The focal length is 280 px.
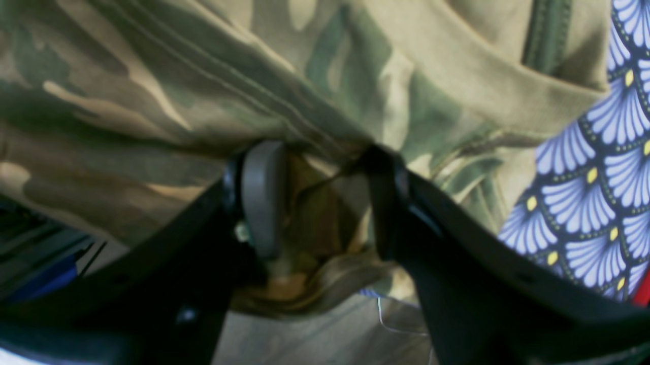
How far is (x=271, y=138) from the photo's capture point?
91 millimetres

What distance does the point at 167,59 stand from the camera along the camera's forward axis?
0.089 meters

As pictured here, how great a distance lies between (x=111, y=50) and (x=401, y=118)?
98 mm

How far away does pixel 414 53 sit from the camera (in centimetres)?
8.6

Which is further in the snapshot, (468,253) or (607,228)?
(607,228)

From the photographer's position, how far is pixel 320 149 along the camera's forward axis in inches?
3.67

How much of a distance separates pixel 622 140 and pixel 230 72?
151 millimetres

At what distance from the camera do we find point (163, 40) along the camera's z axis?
8.7cm

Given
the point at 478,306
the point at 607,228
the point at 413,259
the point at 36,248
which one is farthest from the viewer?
the point at 36,248

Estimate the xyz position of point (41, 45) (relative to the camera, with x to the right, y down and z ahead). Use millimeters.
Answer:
(-94, -45, 90)

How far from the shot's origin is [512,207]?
10.9 centimetres

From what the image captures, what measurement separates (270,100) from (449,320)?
8.4 cm

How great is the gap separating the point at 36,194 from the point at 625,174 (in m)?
0.224

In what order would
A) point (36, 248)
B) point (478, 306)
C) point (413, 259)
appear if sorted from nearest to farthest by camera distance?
point (478, 306), point (413, 259), point (36, 248)

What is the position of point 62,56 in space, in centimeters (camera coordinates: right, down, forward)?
(-8.8, -4.2, 9.1)

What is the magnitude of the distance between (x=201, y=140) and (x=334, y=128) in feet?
0.150

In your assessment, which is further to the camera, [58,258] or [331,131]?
[58,258]

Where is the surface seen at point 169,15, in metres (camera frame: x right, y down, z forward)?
(-0.047, -0.050, 0.083)

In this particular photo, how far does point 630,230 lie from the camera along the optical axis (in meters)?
0.122

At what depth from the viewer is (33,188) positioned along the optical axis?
9.3 cm

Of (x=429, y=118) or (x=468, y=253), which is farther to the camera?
(x=429, y=118)

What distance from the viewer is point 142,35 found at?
0.088m

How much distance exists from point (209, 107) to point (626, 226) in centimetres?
18.1
